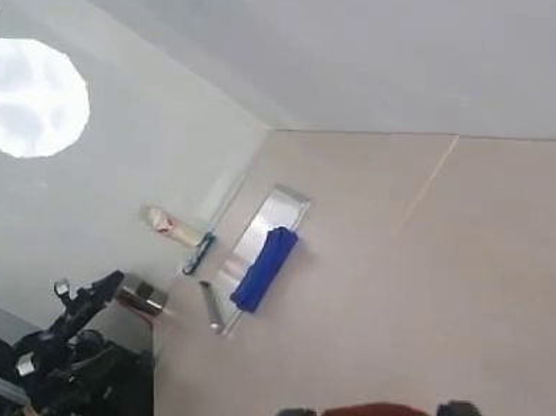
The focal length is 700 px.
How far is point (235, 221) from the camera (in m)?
1.797
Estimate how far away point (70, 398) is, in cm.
116.2
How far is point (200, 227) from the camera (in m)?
2.050
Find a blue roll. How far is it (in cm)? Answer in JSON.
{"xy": [280, 241], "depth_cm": 123.2}
